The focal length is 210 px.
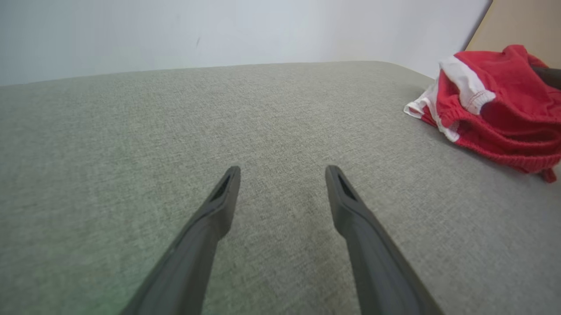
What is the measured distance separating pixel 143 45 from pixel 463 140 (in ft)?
1.576

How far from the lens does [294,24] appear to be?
485 mm

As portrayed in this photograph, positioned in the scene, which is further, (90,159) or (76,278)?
(90,159)

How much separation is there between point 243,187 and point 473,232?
0.140 metres

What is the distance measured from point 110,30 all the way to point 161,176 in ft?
1.223

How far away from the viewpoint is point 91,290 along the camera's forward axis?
70 millimetres

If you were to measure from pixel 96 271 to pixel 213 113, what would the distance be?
0.134 m

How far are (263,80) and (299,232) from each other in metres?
0.198

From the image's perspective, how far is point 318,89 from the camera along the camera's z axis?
0.248 meters

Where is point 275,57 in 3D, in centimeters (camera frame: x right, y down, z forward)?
(-1.3, -26.5, 50.4)

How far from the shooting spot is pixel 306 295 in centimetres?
8.5

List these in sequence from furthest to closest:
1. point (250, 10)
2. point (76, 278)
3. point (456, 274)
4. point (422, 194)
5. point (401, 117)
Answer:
point (250, 10)
point (401, 117)
point (422, 194)
point (456, 274)
point (76, 278)

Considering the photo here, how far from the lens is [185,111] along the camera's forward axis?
0.173 metres

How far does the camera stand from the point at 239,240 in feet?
0.314

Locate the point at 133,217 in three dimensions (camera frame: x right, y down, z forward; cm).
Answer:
(-6.5, 2.2, 9.3)

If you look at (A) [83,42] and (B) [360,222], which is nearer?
(B) [360,222]

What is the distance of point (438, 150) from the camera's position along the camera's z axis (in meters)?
0.185

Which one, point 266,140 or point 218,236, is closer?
point 218,236

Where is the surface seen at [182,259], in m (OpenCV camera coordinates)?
(-0.030, 0.028, 0.065)

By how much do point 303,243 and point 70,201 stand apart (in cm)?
10.9

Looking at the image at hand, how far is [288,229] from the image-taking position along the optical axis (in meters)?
0.105

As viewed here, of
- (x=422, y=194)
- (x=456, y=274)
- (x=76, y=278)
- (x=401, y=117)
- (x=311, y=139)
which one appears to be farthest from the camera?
(x=401, y=117)

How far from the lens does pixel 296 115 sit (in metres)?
0.194
